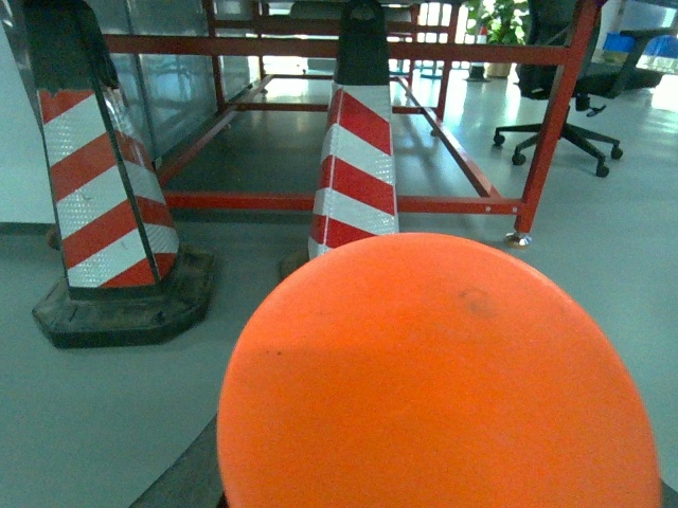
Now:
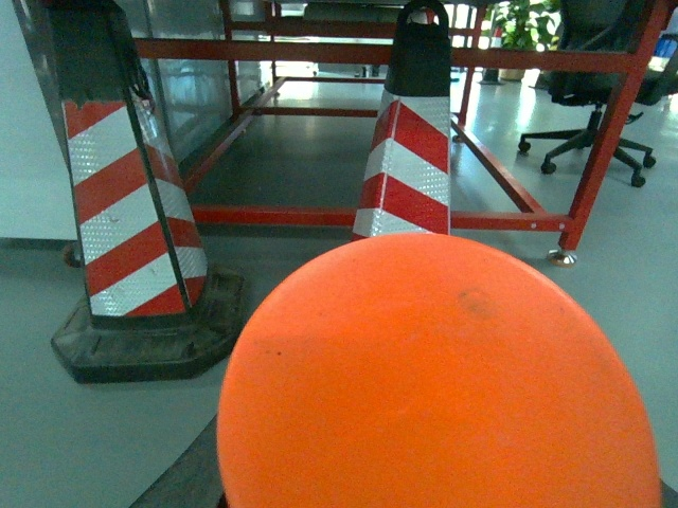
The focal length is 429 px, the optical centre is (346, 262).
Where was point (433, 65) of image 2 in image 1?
[373, 56]
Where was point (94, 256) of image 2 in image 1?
[70, 232]
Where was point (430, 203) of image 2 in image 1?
[377, 183]
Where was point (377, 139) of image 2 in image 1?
[328, 125]
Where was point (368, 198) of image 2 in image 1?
[322, 179]
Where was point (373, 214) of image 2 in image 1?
[324, 193]
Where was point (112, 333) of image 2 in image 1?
[88, 303]
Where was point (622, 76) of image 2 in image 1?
[563, 69]
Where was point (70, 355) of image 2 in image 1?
[49, 322]
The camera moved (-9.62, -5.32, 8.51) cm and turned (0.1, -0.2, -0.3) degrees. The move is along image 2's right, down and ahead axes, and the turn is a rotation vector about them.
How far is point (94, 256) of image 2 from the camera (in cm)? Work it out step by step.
Match in image 1: (70, 232)
Lens distortion: small
With the camera's turn undone = (70, 232) rotated by (-0.1, 0.2, 0.3) degrees = (72, 231)
Disparity in y = 231 - 256 = -25 px
Pixels from centre = 231 - 262 = -31 px
Depth = (focal length × move down - pixels from centre × move ahead) / disparity = (429 × (-5.32) - (-31) × 8.51) / (-25) = (-2282.28 - (-263.81)) / (-25) = -2018.47 / (-25) = 80.7 cm
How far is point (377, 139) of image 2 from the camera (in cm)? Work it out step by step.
Match in image 1: (328, 125)
Lens distortion: small
With the camera's turn undone = (328, 125) rotated by (-0.1, 0.2, 0.3) degrees = (330, 126)
Disparity in x = 330 - 377 = -47 px
Pixels from centre = 330 - 346 = -16 px
Depth = (focal length × move right - pixels from centre × move ahead) / disparity = (429 × (-9.62) - (-16) × 8.51) / (-47) = (-4126.98 - (-136.16)) / (-47) = -3990.82 / (-47) = 84.9 cm
